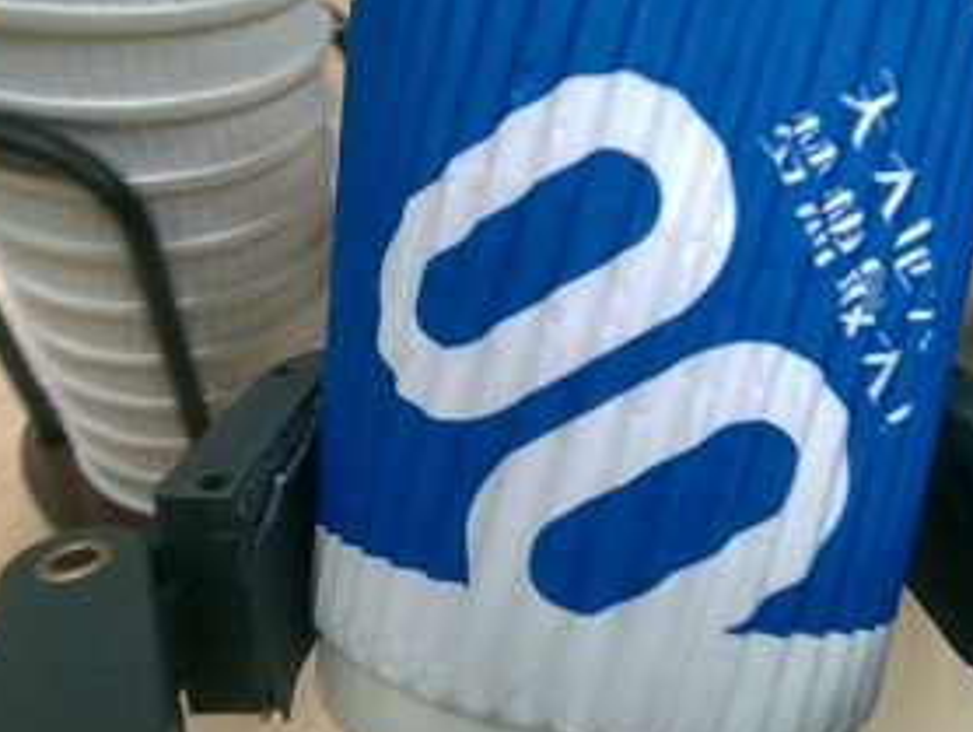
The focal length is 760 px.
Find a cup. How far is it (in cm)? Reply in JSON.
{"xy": [624, 369], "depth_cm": 5.7}
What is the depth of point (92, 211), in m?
0.141
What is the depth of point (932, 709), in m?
0.208
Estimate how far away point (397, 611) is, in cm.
6.5
